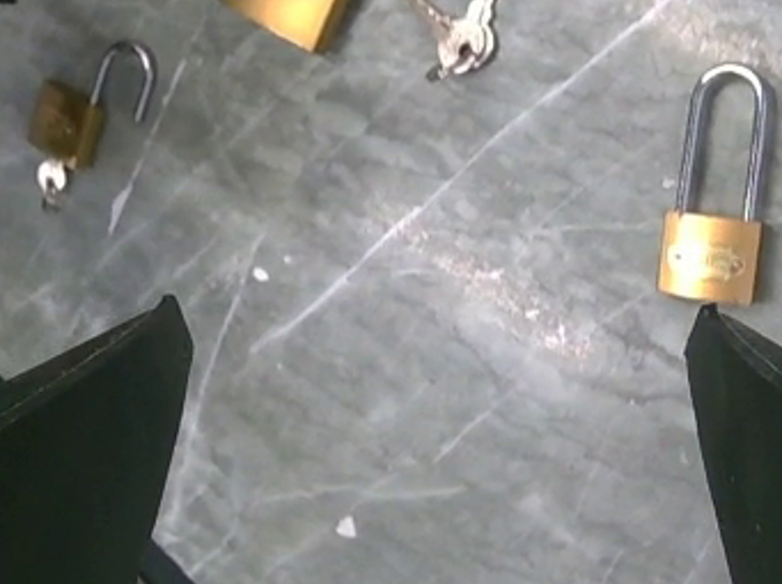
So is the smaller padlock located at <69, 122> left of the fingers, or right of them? left
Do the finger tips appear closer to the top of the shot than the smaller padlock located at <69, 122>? no
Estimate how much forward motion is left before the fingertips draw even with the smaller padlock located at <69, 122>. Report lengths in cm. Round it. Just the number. 21
